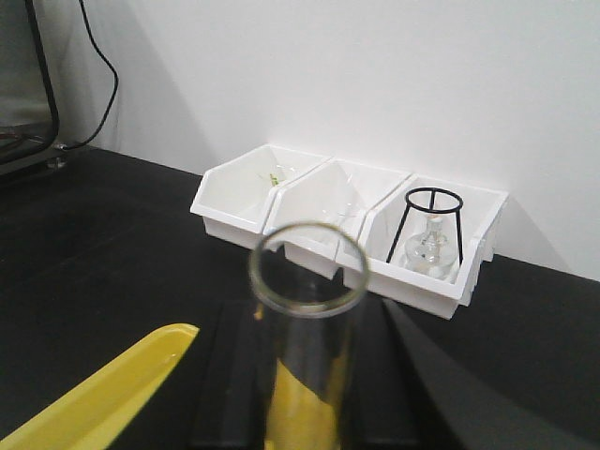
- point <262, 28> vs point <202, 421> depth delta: 79.4 cm
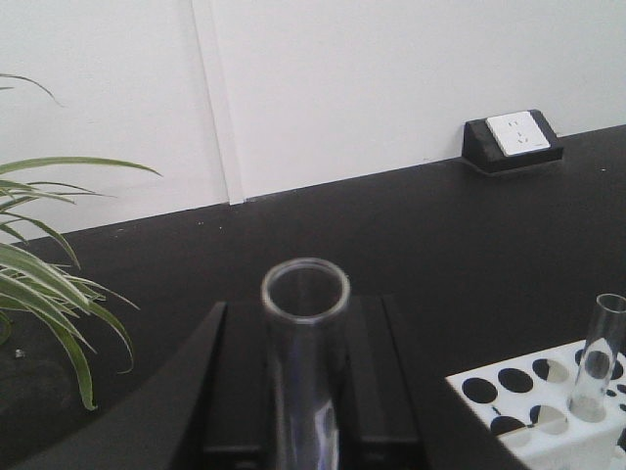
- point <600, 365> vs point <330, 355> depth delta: 21.1 cm
